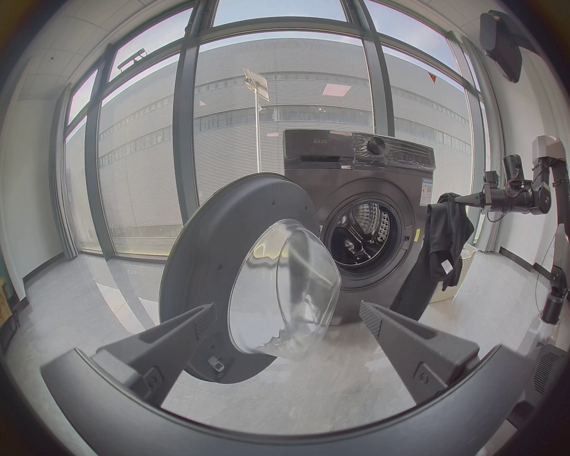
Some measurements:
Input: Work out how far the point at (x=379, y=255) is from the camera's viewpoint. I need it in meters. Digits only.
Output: 0.610
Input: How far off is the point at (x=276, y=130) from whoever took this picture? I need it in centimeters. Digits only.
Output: 100.2
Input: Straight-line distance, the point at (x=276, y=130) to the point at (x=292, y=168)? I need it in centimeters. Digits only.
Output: 77.5
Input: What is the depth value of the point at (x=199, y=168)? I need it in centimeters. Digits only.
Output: 105.4
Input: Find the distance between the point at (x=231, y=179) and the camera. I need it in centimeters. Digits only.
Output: 107.9
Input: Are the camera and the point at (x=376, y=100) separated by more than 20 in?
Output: yep
